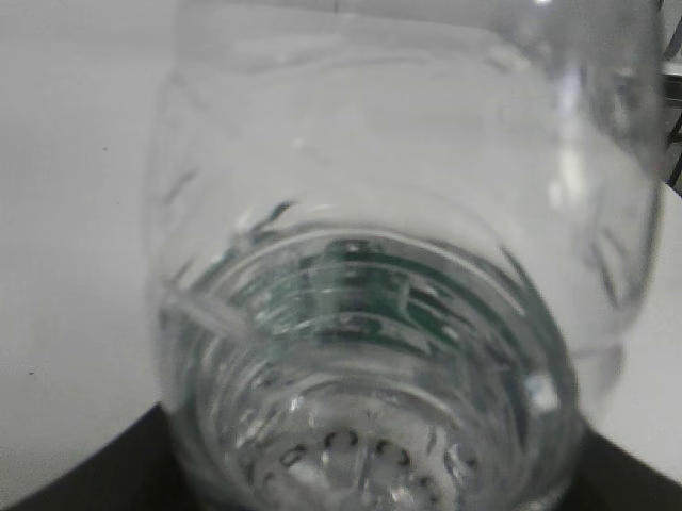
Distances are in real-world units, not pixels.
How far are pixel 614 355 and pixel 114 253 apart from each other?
17.7 cm

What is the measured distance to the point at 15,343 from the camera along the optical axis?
0.159 meters

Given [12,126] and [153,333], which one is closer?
[153,333]

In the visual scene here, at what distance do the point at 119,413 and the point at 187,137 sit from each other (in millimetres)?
149

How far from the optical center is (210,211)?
0.216 m

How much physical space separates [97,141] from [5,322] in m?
0.114

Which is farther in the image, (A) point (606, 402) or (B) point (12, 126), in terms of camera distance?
(B) point (12, 126)

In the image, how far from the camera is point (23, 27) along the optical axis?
0.352m

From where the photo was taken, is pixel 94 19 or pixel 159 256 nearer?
pixel 159 256

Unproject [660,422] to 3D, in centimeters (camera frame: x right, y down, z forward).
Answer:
(9.5, 5.5, 15.7)

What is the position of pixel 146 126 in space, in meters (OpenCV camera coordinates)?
(-0.098, -0.057, 0.266)

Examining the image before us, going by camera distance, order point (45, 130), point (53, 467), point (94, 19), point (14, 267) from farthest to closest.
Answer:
point (94, 19)
point (45, 130)
point (14, 267)
point (53, 467)

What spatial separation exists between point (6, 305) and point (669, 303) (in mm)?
231

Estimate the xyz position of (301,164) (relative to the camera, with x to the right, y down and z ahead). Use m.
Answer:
(-0.019, -0.035, 0.251)

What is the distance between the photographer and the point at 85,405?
0.477ft

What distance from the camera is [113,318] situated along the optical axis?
17.0 cm

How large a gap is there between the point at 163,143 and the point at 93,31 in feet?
0.531

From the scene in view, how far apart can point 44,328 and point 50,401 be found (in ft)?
0.092

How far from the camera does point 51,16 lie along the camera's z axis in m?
0.370

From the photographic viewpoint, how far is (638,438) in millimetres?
152

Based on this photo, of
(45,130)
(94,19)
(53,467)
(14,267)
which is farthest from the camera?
(94,19)

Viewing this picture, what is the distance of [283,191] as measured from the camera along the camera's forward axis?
23.4cm

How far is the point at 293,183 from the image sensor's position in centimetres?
23.9
